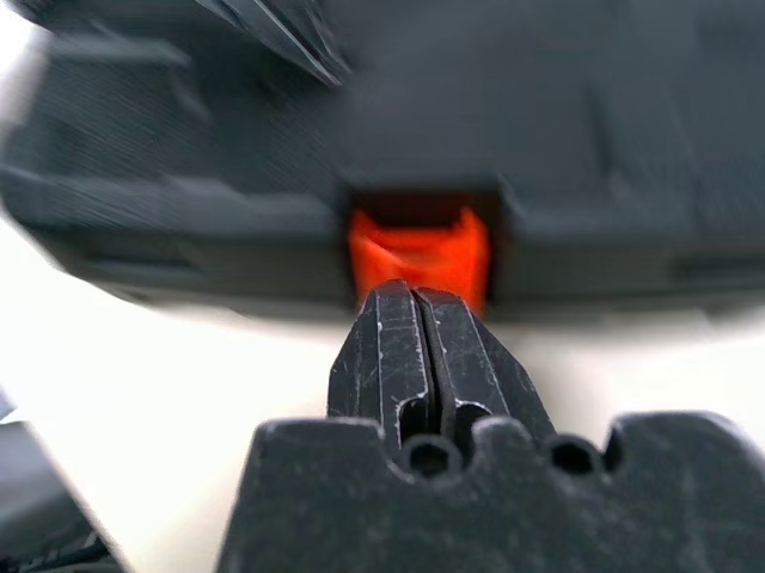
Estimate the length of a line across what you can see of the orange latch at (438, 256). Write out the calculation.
True span ~ 3.3 cm
Endpoints: (348, 244), (490, 263)
Span in pixels = sqrt((490 - 348)**2 + (263 - 244)**2) = 143 px
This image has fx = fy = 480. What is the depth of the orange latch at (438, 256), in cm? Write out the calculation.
Depth = focal length * true span / span in pixels = 480 * 3.3 / 143 = 11.1 cm
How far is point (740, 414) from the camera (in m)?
0.13
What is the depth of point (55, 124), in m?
0.12
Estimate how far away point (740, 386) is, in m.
0.13
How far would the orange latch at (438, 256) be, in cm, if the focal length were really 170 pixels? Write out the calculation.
Depth = focal length * true span / span in pixels = 170 * 3.3 / 143 = 3.9 cm
